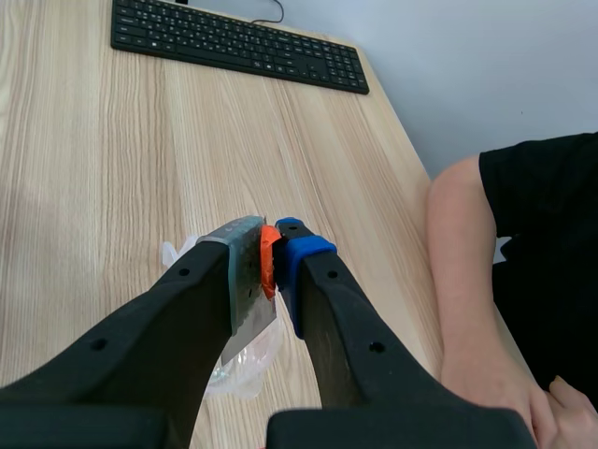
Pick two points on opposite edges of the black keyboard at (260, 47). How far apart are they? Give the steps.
Real size: about 40.7 cm
Endpoints: (111, 20), (360, 65)
Size in the image = sqrt((360 - 111)^2 + (65 - 20)^2) = 253 px
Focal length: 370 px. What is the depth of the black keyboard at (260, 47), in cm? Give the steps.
Depth = focal length * real size / size in the image = 370 * 40.7 / 253 = 59.5 cm
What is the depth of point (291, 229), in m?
0.12
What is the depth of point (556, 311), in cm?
45.7
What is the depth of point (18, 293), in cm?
30.0
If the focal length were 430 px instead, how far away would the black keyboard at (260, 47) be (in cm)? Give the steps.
Depth = focal length * real size / size in the image = 430 * 40.7 / 253 = 69.2 cm
